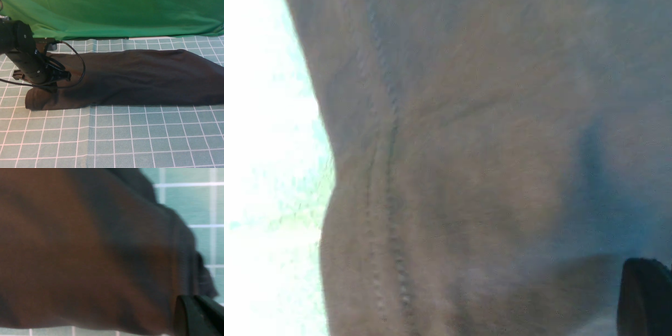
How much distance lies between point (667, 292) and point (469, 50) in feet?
0.269

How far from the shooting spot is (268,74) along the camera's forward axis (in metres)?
0.146

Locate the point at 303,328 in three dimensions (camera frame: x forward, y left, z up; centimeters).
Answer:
(15.5, 4.4, -4.9)

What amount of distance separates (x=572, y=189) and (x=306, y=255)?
8.1 centimetres

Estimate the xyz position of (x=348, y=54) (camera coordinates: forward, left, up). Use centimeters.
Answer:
(14.5, 2.8, 3.3)

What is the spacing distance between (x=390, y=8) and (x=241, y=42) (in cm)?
4.3

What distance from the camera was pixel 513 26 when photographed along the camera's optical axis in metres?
0.137

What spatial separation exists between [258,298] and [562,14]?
4.77 inches

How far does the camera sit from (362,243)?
0.475ft

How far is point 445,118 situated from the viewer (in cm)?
14.2

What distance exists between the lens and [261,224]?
5.96 inches

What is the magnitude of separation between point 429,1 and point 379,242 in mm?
70

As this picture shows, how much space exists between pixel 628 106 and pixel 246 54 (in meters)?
0.107

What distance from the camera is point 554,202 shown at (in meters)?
0.129

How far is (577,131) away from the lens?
0.129 meters

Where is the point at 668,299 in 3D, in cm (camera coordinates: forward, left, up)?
(9.4, -4.2, -2.5)

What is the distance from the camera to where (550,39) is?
0.134 meters

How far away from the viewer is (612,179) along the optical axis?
127 mm
